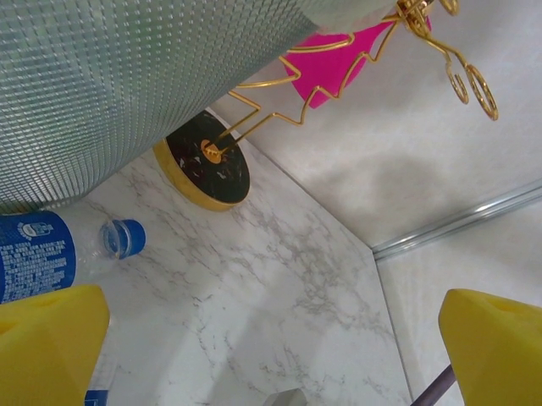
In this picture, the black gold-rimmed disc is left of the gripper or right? left
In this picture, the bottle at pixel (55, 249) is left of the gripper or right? left
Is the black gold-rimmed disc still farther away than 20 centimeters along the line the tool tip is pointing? yep
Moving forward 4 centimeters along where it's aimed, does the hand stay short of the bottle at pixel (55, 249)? yep
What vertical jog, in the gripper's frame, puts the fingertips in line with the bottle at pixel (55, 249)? down: 4.6 centimeters
